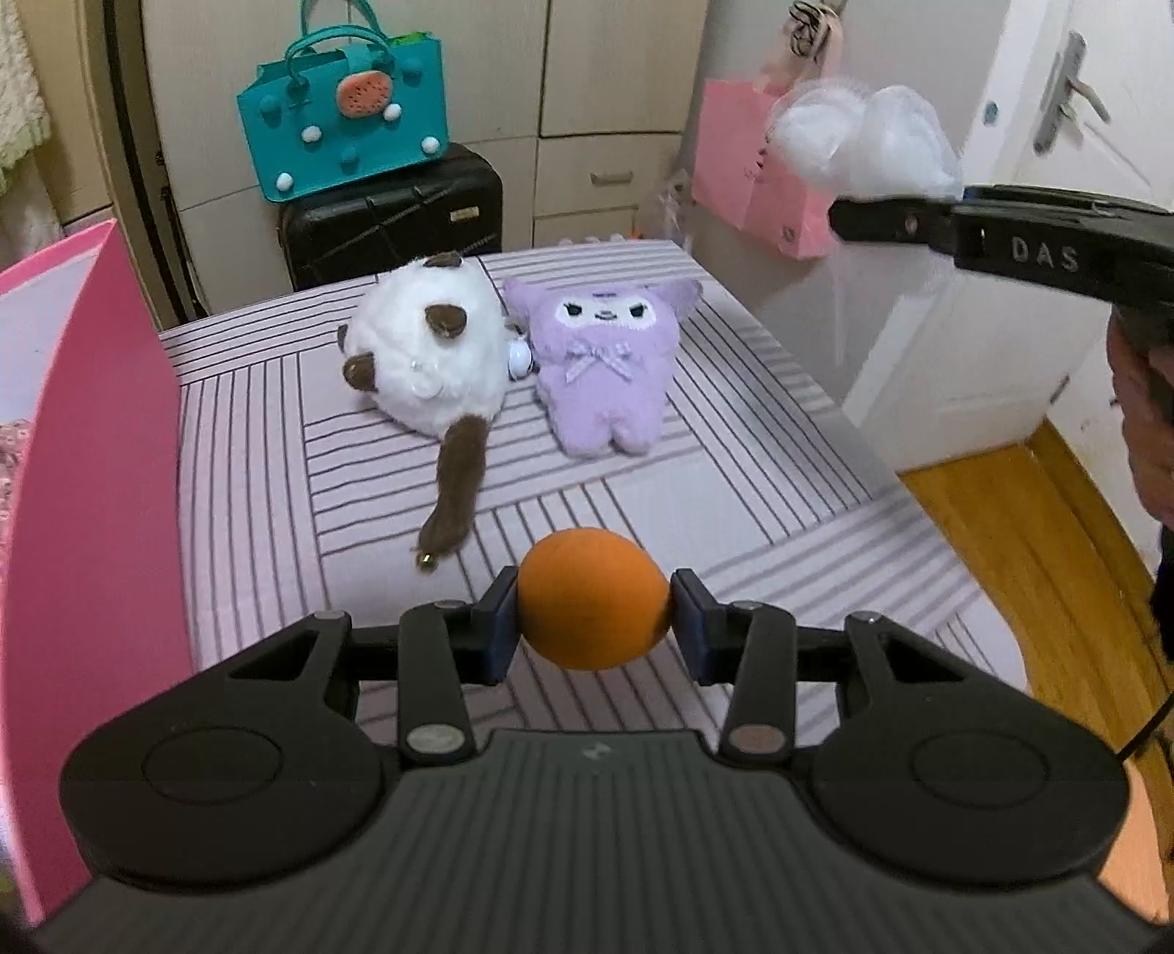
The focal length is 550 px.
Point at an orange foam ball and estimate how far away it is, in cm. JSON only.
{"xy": [593, 597], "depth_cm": 12.5}
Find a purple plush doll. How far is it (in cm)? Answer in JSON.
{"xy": [605, 343], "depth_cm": 25.4}
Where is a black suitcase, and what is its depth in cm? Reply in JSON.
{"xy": [368, 227], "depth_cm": 71.4}
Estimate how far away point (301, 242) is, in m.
0.678
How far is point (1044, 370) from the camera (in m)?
1.025
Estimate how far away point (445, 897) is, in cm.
3.6
